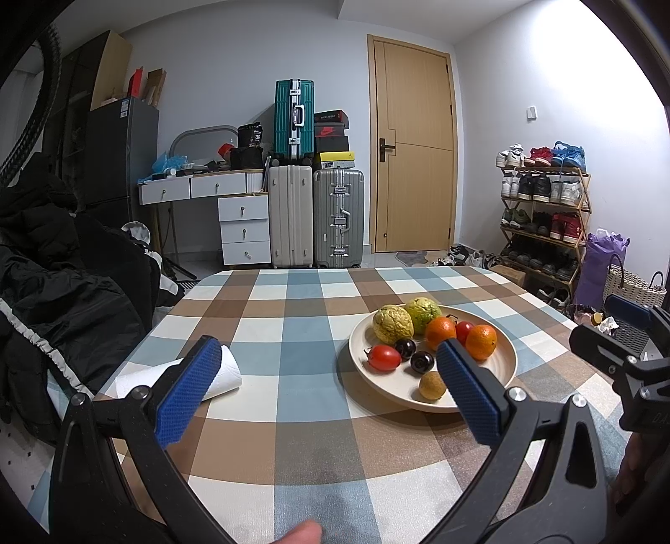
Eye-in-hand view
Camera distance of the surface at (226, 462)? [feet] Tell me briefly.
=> Maybe 0.5 ft.
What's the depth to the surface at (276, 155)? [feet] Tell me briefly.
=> It's about 6.4 ft away.
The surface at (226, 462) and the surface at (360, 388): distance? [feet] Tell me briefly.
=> Approximately 0.5 ft.
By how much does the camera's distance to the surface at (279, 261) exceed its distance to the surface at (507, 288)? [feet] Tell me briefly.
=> Depth difference is 4.9 ft.
